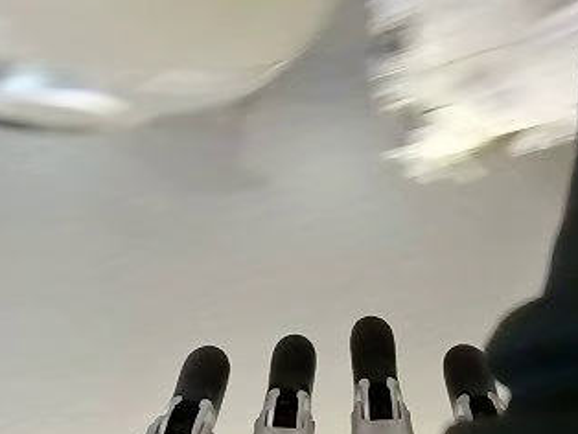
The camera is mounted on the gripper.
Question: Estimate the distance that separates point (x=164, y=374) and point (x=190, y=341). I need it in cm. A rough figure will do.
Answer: 5 cm.

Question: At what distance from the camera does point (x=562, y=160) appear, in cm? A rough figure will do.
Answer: 62 cm.

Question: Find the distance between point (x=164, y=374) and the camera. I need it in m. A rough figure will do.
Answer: 0.66 m.

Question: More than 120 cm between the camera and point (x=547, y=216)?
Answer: No.

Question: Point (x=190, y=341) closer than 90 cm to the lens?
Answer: Yes.

